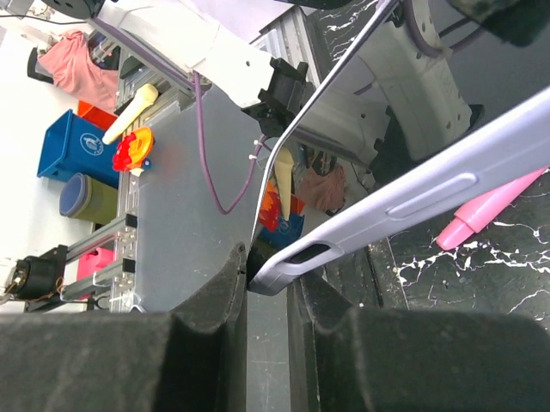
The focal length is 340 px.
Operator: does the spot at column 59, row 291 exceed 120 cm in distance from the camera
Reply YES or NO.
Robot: NO
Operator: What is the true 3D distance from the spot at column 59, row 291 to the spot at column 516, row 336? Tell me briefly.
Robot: approx 100.9 cm
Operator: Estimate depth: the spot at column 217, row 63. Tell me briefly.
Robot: The camera is 39.4 cm from the spot at column 217, row 63.
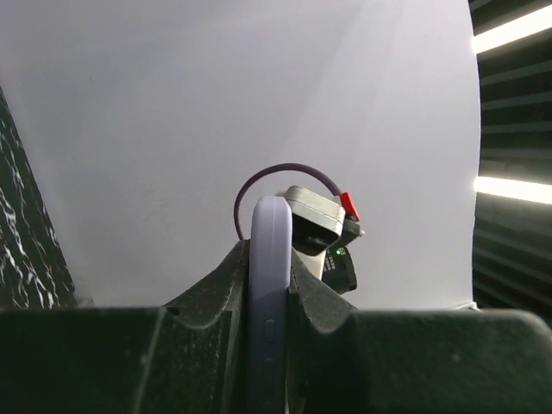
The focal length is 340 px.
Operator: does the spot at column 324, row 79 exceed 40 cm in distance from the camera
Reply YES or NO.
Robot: YES
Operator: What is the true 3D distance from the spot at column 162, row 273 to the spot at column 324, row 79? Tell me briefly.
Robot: approx 55.4 cm
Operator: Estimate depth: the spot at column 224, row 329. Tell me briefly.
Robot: The camera is 5.6 cm from the spot at column 224, row 329.
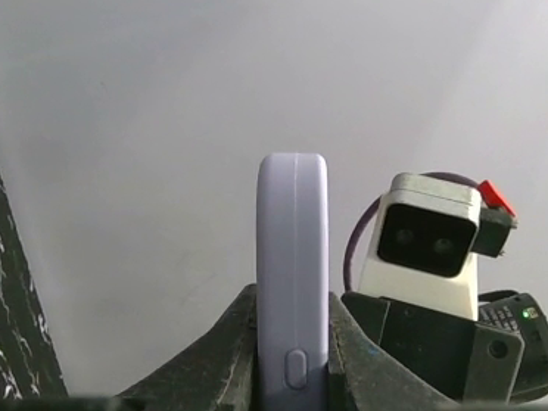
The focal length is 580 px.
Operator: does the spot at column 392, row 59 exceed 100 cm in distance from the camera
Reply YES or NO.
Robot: NO
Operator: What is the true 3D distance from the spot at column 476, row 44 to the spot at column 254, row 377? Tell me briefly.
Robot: approx 70.5 cm
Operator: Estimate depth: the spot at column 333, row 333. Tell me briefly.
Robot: The camera is 10.7 cm from the spot at column 333, row 333.
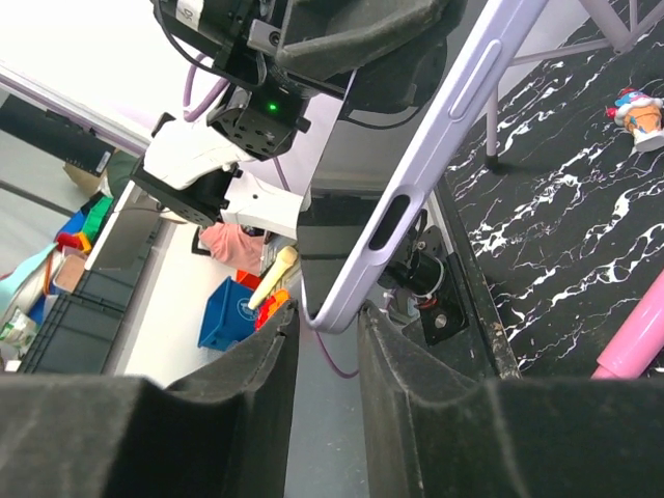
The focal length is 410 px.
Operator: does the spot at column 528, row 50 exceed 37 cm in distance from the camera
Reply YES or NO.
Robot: YES
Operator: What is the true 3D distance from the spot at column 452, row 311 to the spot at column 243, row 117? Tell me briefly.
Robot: approx 39.7 cm
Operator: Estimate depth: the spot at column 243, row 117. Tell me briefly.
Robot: The camera is 29.4 cm from the spot at column 243, row 117.
